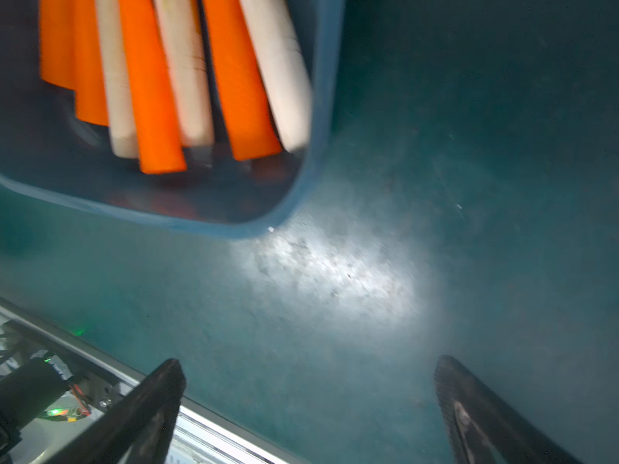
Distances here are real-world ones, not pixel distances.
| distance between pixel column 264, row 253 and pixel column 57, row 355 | 13.7 in |
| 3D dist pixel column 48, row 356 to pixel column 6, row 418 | 2.7 in |
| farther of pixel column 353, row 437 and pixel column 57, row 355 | Pixel column 57, row 355 |
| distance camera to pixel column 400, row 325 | 7.9 in |
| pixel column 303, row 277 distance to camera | 8.3 in |
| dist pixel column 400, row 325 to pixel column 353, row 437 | 5.0 in |
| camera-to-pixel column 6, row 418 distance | 11.0 in |
